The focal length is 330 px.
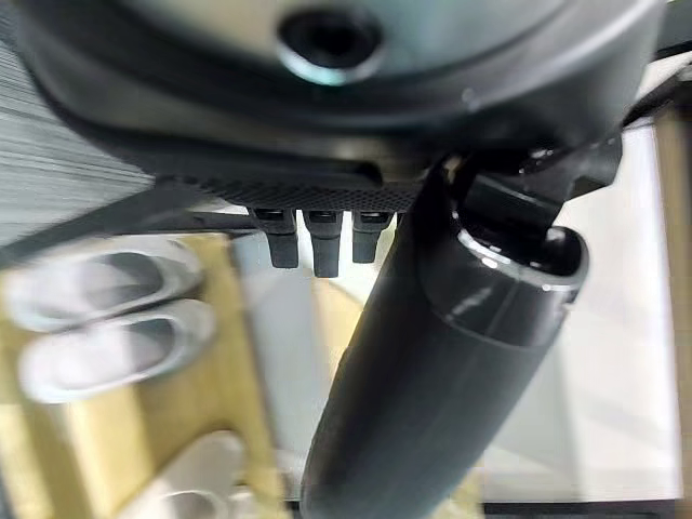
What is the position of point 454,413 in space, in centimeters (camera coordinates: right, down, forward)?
(2.1, 3.2, 7.6)

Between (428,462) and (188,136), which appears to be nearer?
(188,136)

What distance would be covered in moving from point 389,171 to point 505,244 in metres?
0.028

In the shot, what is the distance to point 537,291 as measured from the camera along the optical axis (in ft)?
0.199

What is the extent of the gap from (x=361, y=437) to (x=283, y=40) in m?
0.088

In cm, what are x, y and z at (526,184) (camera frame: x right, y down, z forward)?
(3.2, -1.7, 6.4)

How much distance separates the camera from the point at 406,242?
7.3 cm

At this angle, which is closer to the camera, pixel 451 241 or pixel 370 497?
pixel 451 241

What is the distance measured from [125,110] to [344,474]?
0.331 feet

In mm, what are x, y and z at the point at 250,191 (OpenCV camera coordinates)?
(-25, -18, 73)

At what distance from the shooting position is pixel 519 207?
0.213ft

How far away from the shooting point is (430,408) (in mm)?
77

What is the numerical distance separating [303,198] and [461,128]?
4.0 cm

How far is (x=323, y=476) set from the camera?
0.107 m

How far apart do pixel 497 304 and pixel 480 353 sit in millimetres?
11

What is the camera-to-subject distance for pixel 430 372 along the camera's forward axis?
7.3cm

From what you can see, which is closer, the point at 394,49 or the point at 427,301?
the point at 394,49

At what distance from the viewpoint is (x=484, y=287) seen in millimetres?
62

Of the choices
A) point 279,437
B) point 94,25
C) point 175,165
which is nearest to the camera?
point 94,25

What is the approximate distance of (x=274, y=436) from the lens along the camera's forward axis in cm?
58.8

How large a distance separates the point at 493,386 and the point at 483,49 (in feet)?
0.204

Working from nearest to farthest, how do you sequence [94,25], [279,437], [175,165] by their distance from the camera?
[94,25], [175,165], [279,437]

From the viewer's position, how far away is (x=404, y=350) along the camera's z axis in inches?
2.91
